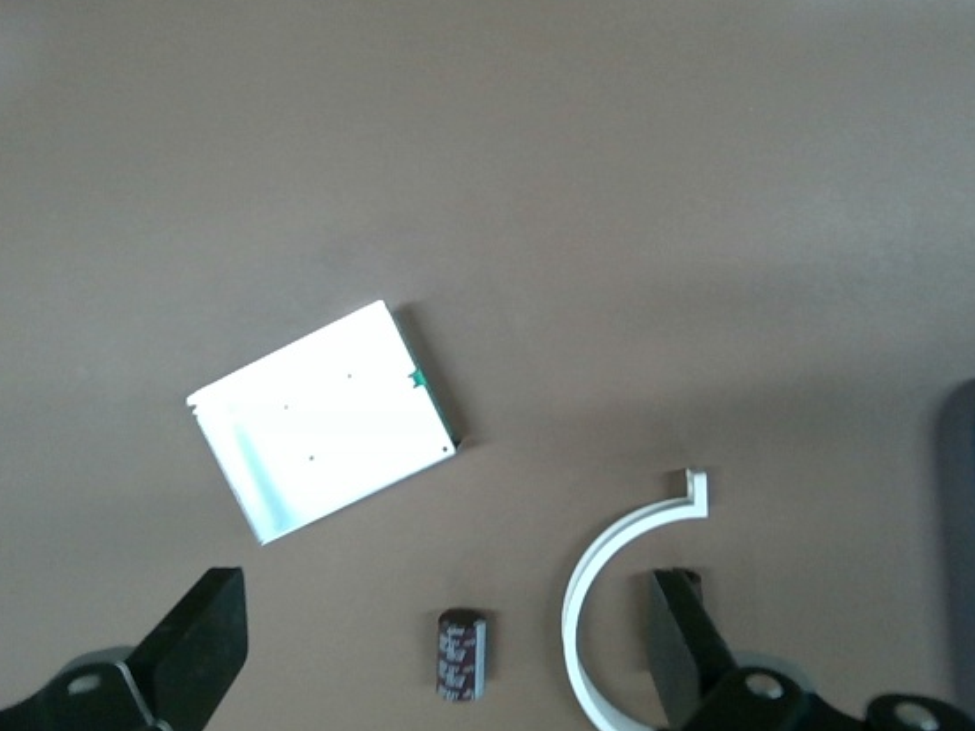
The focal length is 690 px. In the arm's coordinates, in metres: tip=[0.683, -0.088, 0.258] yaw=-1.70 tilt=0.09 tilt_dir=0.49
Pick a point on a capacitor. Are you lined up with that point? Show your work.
Capacitor: at (461, 652)
Spot straight below the gripper: (496, 440)
Offset right in the picture ≈ -0.021 m
Offset up in the picture ≈ -0.124 m
Picture right, in the arm's axes = (cos(yaw), sin(yaw)) = (cos(-1.70), sin(-1.70)) = (-0.129, -0.992)
Picture up, in the arm's axes = (-sin(yaw), cos(yaw)) = (0.992, -0.129)
Move = offset right × picture right + offset up × picture up = -0.021 × (-0.129, -0.992) + (-0.124) × (0.992, -0.129) = (-0.120, 0.037) m
Goal = tip + move = (0.683, -0.088) + (-0.120, 0.037) = (0.563, -0.051) m
Length of the move = √((-0.120)² + 0.037²) = 0.126 m
Lined up (within 0.02 m)? 0.126 ≥ 0.02, so no
